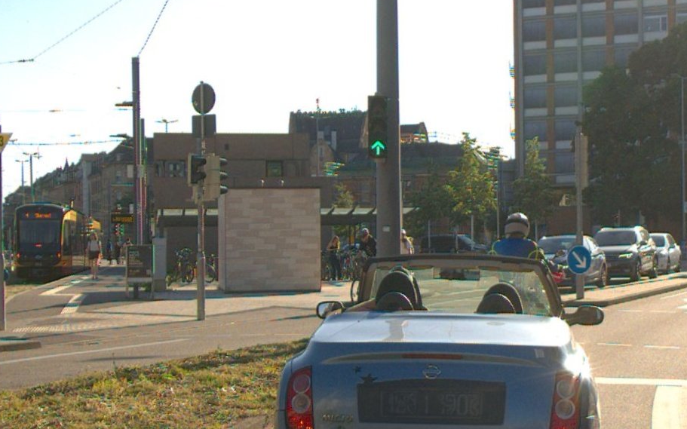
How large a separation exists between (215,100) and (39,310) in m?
6.28

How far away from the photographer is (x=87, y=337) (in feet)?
68.4

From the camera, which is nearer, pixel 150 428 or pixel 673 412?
pixel 150 428

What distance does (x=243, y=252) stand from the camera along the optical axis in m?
34.6

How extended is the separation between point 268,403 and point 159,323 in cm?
1344

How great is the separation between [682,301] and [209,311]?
413 inches

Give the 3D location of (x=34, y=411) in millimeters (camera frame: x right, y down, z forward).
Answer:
(-2407, 1465, 9674)

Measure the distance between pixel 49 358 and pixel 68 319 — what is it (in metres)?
8.59

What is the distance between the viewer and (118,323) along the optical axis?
23.8m

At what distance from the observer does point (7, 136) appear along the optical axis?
22.1 metres

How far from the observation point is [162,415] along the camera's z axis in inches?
376

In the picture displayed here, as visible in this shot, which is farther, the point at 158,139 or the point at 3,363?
the point at 158,139

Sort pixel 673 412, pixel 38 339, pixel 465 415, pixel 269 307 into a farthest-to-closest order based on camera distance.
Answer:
pixel 269 307
pixel 38 339
pixel 673 412
pixel 465 415

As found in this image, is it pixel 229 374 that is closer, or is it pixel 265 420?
pixel 265 420

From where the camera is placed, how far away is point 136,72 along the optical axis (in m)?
39.9

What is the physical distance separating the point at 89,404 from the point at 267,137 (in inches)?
2487

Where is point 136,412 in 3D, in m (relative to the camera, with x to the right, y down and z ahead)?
(-1.62, 1.48, 9.67)

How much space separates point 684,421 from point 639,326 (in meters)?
10.3

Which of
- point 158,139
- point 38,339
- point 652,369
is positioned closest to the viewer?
point 652,369

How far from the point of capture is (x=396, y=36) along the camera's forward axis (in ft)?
54.2

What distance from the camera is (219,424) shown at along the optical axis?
926 centimetres

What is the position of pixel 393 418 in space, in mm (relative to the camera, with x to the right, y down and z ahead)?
(240, 940, 5874)

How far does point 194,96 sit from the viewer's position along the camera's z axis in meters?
25.0
